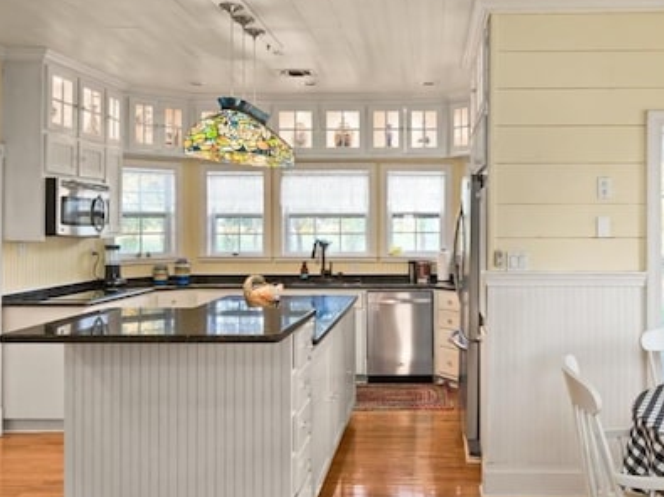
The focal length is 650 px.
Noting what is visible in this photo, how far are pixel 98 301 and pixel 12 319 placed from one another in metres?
0.55

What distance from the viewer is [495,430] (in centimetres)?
346

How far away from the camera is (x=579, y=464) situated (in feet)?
11.1

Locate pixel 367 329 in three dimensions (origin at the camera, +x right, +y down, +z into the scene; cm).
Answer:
(33, 75, 602)

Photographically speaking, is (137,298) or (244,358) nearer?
(244,358)

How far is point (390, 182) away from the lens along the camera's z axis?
21.4 feet

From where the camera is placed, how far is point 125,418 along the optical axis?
269cm

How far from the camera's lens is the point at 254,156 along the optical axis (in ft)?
11.1

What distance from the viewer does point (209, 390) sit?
8.75ft

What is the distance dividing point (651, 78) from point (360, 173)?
11.4 feet

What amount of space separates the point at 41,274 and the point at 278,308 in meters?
2.57

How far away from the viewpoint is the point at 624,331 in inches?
134

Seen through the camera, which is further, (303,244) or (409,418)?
(303,244)

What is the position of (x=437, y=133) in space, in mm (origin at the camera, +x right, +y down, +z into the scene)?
(1009, -1091, 6139)

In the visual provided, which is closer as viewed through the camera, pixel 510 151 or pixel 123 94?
pixel 510 151

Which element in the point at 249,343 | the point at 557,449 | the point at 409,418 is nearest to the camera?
the point at 249,343

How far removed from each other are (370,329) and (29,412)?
110 inches

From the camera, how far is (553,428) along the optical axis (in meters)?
3.42

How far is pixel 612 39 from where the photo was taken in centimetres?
342

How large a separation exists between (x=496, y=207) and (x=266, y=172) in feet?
11.5

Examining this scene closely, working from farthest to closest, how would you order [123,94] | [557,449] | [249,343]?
[123,94] > [557,449] > [249,343]

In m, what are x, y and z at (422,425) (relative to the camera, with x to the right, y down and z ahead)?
(0.66, 1.29, 4.70)

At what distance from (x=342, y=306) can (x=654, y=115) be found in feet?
7.14
